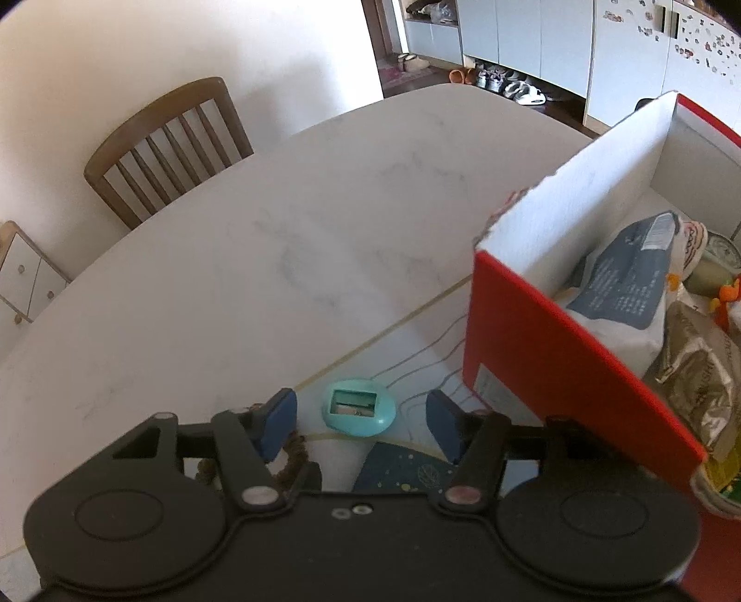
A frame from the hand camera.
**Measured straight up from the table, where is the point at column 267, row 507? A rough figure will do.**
125 mm

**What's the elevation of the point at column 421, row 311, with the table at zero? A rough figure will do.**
0 mm

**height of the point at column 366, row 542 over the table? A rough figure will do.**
126 mm

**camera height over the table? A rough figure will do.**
182 mm

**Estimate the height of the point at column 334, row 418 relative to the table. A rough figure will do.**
18 mm

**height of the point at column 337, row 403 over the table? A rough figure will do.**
18 mm

